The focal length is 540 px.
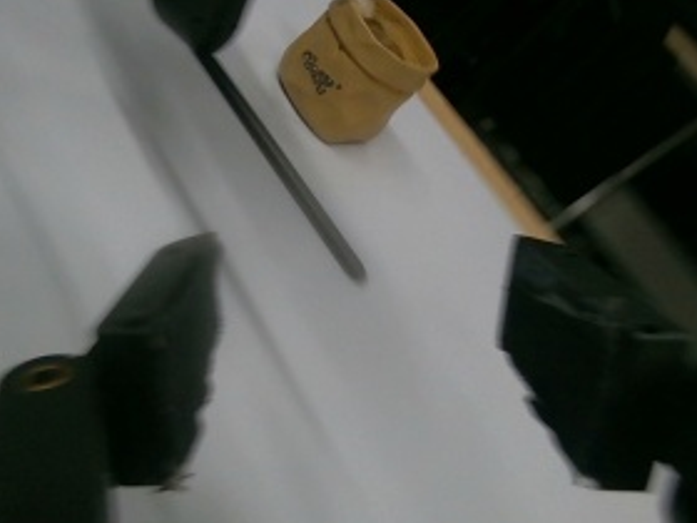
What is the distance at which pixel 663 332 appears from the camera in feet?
0.244

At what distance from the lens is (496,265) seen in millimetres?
407

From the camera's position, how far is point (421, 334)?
31.0 cm

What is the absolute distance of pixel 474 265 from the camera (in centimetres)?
38.7

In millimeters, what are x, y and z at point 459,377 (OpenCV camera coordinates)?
(61, 65, 309)

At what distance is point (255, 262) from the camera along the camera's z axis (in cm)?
26.4

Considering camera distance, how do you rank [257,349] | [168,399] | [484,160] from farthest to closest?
[484,160]
[257,349]
[168,399]

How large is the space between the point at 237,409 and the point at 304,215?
12.5cm

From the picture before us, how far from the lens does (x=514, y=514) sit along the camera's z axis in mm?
275

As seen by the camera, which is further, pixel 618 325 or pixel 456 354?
pixel 456 354

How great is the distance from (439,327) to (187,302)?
10.21 inches

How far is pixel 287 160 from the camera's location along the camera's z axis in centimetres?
31.7

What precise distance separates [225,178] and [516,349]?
8.46 inches

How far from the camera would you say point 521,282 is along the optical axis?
0.100 m

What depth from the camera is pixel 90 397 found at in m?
0.060

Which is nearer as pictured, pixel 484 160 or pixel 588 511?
pixel 588 511

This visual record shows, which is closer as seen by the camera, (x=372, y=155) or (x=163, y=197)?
(x=163, y=197)

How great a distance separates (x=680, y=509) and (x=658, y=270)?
5.550 feet

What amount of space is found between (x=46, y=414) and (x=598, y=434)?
7.2 cm

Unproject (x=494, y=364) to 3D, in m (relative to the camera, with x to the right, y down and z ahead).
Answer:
(0.087, 0.062, 0.335)

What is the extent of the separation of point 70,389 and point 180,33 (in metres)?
0.142

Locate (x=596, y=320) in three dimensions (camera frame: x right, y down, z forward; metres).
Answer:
(0.035, 0.008, 0.079)

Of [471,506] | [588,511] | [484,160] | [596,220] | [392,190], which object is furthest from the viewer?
[596,220]
